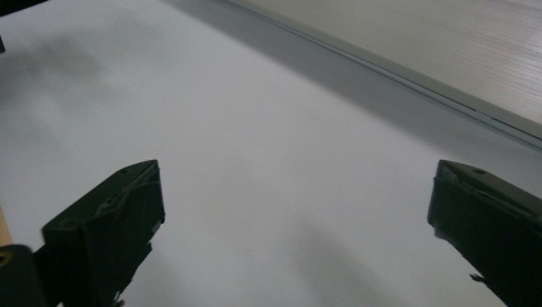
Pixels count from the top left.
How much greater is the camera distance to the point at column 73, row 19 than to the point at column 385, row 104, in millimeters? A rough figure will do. 127 millimeters
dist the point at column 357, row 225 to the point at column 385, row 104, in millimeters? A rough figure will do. 99 millimeters
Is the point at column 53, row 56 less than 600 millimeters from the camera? yep
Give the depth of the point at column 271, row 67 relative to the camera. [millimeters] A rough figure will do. 247 millimeters
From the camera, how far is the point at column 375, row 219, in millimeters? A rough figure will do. 158 millimeters
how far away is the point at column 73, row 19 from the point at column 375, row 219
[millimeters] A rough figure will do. 399 millimeters
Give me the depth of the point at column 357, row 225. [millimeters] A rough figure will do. 157 millimeters
